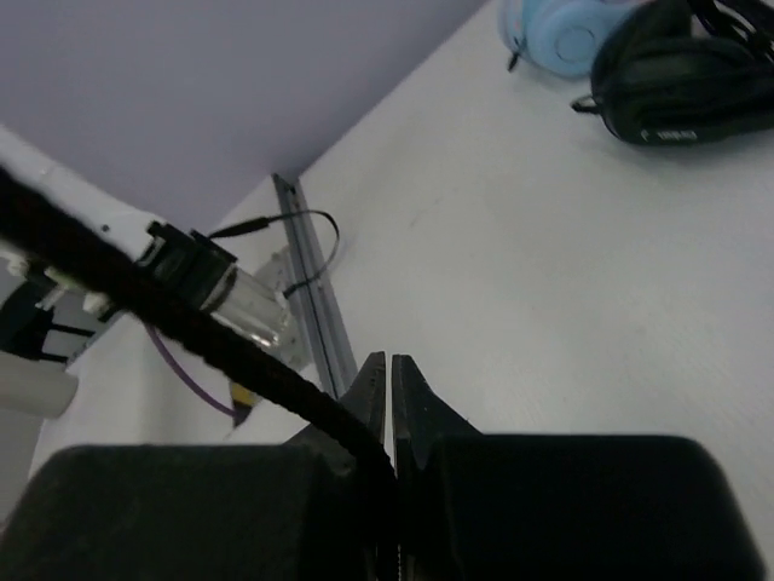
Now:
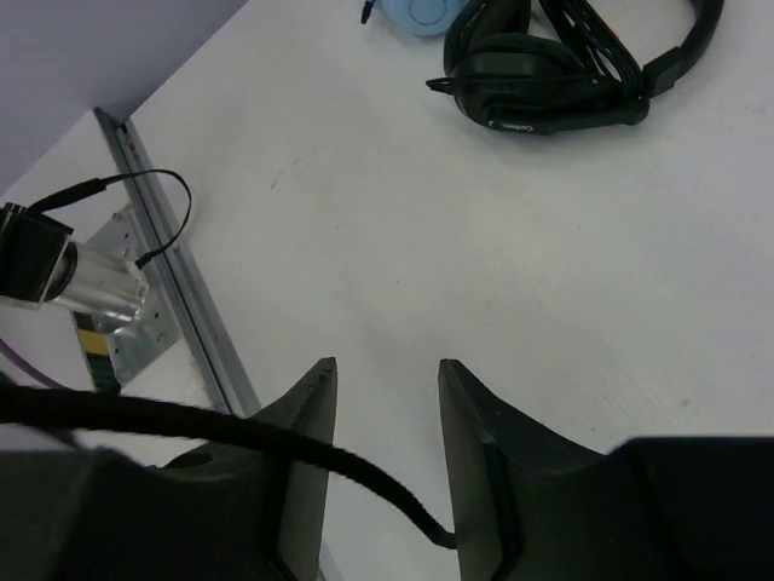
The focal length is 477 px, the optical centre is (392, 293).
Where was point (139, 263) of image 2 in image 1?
[286, 293]
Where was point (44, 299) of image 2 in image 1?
[202, 310]
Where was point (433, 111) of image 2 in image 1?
[579, 142]
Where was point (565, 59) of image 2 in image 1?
[736, 54]
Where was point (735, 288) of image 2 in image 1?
out of view
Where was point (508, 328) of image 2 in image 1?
[668, 357]
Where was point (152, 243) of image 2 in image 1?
[300, 277]
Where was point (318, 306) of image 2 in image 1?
[447, 334]
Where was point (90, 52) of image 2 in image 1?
[275, 127]
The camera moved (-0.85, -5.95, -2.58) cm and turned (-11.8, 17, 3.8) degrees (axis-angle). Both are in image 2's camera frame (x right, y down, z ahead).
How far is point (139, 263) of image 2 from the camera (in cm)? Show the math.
Same point in image 1: (286, 293)
Lens distortion: small
Without the rotation = (286, 293) rotated by (11.8, -17, -3.8) degrees = (114, 200)
Shift in y = 200 - 263 = -63 px
Pixels from centre = 200 - 293 = -93 px
Depth = (focal length * move down - pixels from centre * move ahead) / shift = (477 * (-5.95) - (-93) * (-2.58)) / (-63) = (-2838.15 - 239.94) / (-63) = -3078.09 / (-63) = 48.9 cm
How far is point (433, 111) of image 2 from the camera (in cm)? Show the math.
Same point in image 1: (579, 142)
Lens distortion: small
Without the rotation = (579, 142) rotated by (11.8, -17, -3.8) degrees = (424, 31)
Shift in y = 31 - 111 = -80 px
Pixels from centre = 31 - 293 = -262 px
Depth = (focal length * move down - pixels from centre * move ahead) / shift = (477 * (-5.95) - (-262) * (-2.58)) / (-80) = (-2838.15 - 675.96) / (-80) = -3514.11 / (-80) = 43.9 cm
